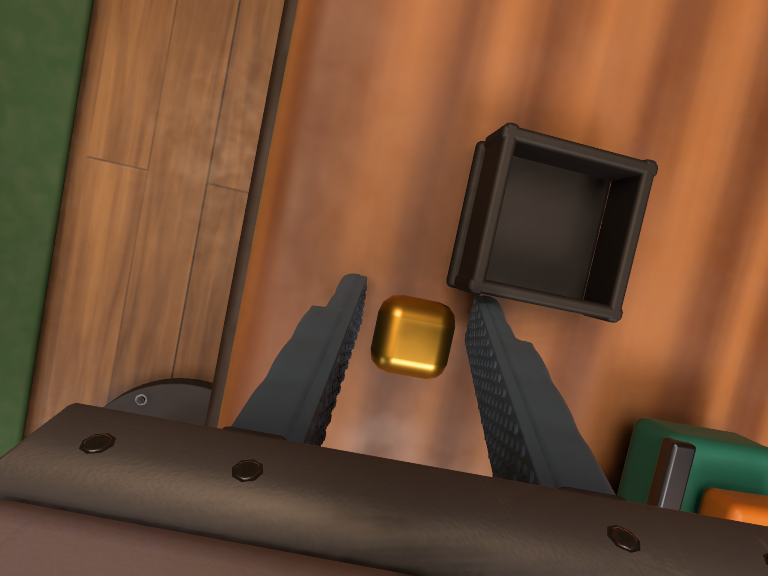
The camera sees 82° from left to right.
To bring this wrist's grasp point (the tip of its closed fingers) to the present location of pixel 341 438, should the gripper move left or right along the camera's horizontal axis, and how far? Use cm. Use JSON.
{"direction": "left", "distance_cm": 3.6}

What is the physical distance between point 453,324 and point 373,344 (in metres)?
0.031

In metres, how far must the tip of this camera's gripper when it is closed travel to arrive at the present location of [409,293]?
0.011

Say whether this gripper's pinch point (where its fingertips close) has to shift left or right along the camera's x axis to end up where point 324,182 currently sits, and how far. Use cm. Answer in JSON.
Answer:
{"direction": "left", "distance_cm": 4.3}

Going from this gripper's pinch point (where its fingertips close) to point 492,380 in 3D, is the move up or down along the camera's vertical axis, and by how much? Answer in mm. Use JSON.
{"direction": "down", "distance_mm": 21}

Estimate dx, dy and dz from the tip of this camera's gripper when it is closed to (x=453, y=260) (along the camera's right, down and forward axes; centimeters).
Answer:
(1.7, -2.3, 0.1)

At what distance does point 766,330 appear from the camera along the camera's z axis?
0.797 ft

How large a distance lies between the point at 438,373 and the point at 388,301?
3.3cm

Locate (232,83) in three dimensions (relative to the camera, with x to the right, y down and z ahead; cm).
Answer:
(-34.7, -46.9, 101.6)

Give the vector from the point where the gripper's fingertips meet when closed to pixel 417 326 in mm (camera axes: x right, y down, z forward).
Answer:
(-3, 4, -48)

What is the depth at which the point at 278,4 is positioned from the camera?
101.4cm

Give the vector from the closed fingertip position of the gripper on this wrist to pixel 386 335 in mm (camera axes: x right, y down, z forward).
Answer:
(-14, 7, -48)

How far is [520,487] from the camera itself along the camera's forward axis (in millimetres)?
75

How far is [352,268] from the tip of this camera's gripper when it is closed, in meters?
0.036

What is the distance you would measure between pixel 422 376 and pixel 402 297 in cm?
3.0

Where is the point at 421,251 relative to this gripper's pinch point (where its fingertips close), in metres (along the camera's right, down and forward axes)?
(0.003, -0.027, 0.007)

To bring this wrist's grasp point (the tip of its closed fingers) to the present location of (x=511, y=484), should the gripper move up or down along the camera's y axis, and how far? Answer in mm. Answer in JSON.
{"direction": "down", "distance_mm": 23}

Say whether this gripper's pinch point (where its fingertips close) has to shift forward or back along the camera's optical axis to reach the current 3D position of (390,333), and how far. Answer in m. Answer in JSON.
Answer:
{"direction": "back", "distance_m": 0.048}

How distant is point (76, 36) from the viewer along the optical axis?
0.942m

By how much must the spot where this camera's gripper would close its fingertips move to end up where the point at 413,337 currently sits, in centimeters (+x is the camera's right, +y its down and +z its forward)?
(-0.5, 0.8, -4.8)
